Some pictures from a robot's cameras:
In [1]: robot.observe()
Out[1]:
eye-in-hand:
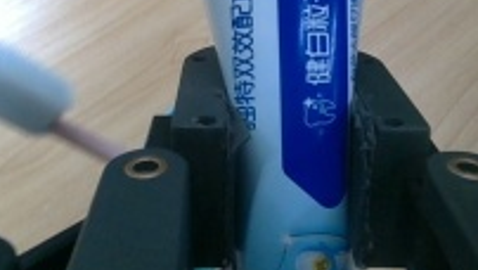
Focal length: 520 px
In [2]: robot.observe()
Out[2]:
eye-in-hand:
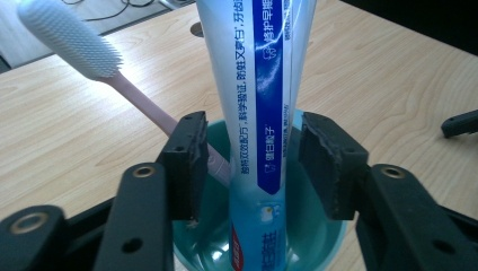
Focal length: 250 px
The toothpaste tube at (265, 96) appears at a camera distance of 9.6 cm.
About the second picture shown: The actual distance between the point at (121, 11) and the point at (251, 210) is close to 178.3 cm.
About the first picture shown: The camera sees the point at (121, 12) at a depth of 35.9 cm.
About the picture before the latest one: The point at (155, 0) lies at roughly 36.6 cm from the camera.
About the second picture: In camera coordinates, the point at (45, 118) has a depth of 26.5 cm.
